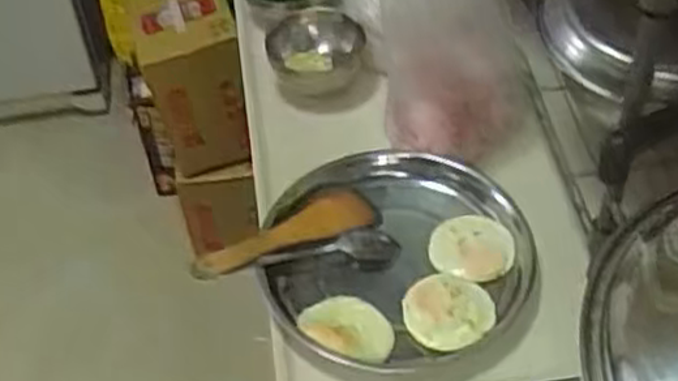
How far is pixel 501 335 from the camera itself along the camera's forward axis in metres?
0.776

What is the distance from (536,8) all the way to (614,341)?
0.409 meters

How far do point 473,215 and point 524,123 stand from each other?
117mm

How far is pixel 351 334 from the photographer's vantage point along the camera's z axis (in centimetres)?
77.4

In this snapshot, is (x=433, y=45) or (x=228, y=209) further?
(x=228, y=209)

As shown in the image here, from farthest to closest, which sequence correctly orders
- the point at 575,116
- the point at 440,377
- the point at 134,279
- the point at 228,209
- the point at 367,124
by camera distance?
the point at 134,279
the point at 228,209
the point at 367,124
the point at 575,116
the point at 440,377

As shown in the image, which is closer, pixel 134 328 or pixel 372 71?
pixel 372 71

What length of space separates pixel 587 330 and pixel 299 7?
0.603 metres

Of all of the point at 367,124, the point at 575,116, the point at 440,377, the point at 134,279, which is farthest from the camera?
the point at 134,279

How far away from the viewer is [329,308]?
0.804 m

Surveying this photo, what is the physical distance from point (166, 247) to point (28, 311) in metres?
0.340

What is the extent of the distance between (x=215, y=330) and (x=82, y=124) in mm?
723

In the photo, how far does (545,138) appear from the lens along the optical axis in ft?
2.961

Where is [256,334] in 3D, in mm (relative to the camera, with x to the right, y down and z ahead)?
(-157, 273, 1740)

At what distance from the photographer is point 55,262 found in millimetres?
2079

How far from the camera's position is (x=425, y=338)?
78.0 centimetres

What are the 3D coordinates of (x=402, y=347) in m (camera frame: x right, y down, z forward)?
(0.054, 0.134, 0.787)

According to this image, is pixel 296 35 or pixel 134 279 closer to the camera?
pixel 296 35

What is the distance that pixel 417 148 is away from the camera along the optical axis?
0.931 metres

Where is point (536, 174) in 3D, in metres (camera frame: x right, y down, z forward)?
(0.192, -0.016, 0.897)

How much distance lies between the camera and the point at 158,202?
2058 mm

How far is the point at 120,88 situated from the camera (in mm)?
2145

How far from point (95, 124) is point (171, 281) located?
1.701 ft
